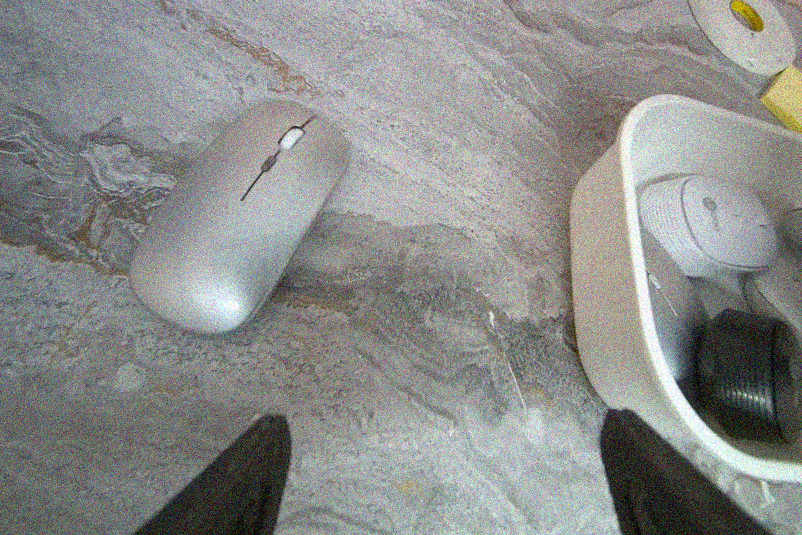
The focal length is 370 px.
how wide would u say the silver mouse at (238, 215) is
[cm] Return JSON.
{"result_cm": 5.5}

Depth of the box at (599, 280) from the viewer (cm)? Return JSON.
{"result_cm": 17.2}

